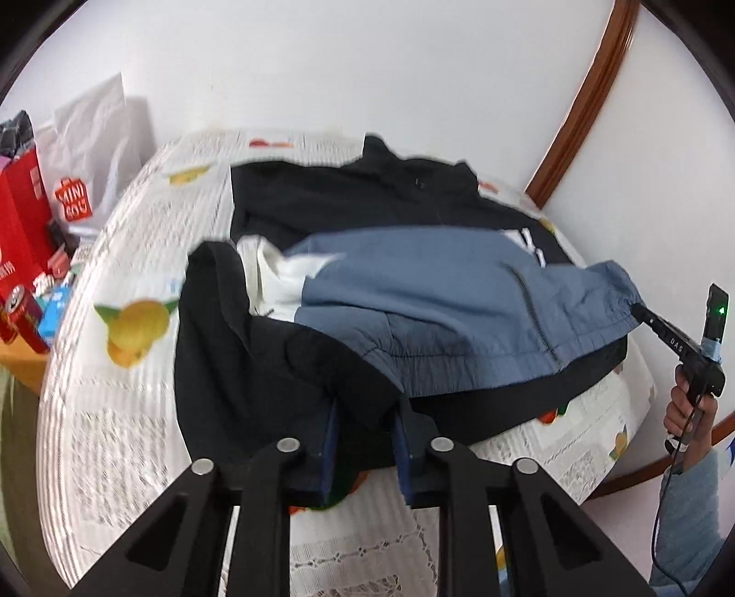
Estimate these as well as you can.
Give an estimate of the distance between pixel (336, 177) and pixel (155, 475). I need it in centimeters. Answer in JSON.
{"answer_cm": 36.3}
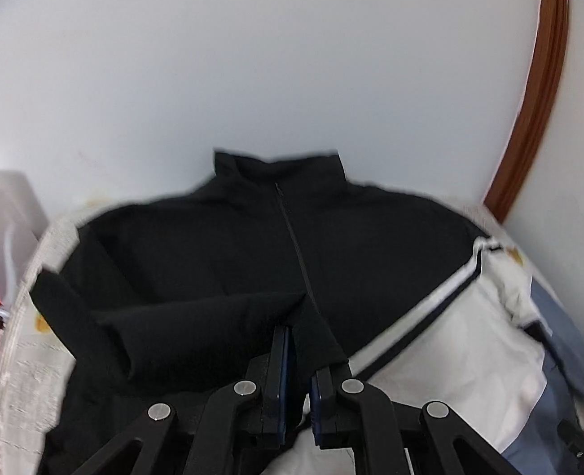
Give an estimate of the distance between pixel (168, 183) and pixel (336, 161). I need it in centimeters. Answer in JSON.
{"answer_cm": 28.3}
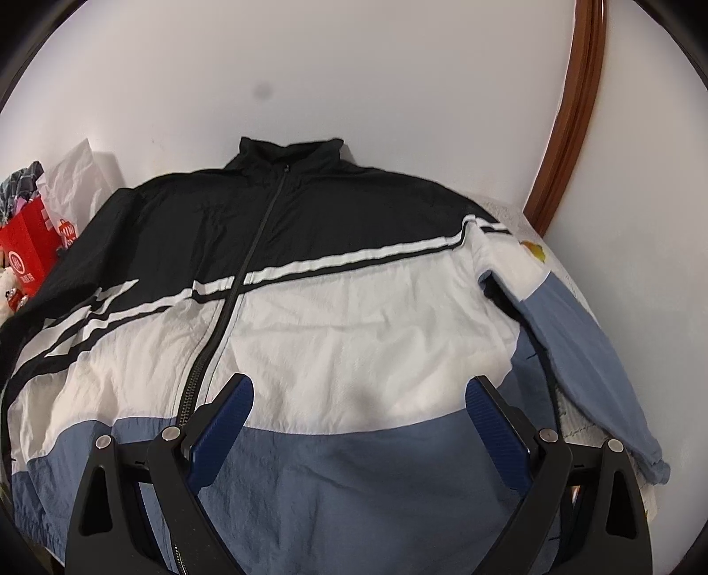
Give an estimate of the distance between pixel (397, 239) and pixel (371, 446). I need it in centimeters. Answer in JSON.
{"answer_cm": 25.6}
